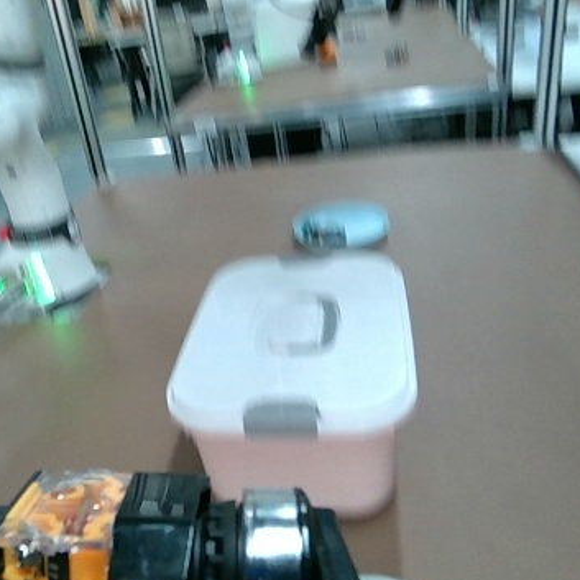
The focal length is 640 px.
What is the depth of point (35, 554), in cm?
13.0
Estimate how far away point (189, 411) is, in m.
0.595
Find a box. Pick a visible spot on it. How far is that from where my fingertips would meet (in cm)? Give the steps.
Where the fingertips would meet: at (165, 536), depth ~ 16.4 cm
Box: at (293, 380), depth ~ 60.5 cm
Forward = object depth - fingertip depth = 60.5 - 16.4 = 44.1 cm
Right of the fingertips ~ 9.2 cm
Down from the fingertips ~ 1.2 cm
Straight-line distance = sqrt(forward**2 + right**2 + down**2) = sqrt(44.1**2 + 9.2**2 + 1.2**2) = 45.1 cm
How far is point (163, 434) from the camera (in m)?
0.809
